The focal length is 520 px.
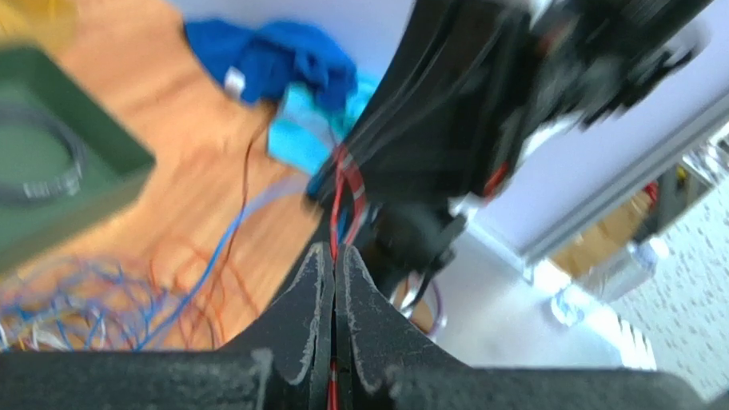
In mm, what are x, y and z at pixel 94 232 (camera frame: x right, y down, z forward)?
(-248, 25, 462)

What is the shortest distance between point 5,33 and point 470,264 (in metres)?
0.67

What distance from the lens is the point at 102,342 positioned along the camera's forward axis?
0.41 metres

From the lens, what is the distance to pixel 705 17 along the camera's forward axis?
2.179 ft

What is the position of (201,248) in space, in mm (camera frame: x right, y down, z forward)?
(-167, 44, 524)

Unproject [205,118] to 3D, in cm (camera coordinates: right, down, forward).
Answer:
(-20.5, -11.2, 65.8)

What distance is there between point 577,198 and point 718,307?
1.85m

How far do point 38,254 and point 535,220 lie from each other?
713 mm

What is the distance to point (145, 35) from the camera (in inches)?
27.48

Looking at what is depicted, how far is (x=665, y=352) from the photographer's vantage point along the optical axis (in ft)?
7.79

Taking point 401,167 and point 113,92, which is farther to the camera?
point 113,92

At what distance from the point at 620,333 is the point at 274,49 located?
0.76 meters

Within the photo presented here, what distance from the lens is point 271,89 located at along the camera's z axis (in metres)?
0.74

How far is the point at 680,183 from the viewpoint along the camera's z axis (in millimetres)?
2880

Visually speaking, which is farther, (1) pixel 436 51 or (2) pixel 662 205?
(2) pixel 662 205

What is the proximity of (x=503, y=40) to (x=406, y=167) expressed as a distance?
7.3 centimetres

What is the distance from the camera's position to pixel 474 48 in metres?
0.24

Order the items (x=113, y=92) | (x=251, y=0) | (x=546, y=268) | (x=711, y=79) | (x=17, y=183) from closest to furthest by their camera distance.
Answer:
(x=17, y=183) → (x=113, y=92) → (x=711, y=79) → (x=251, y=0) → (x=546, y=268)

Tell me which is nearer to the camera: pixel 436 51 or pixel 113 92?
pixel 436 51

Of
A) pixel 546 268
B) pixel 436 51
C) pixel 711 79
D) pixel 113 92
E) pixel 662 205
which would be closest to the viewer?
pixel 436 51

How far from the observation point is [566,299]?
0.86m

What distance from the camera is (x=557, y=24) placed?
240mm

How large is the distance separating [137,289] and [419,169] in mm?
312
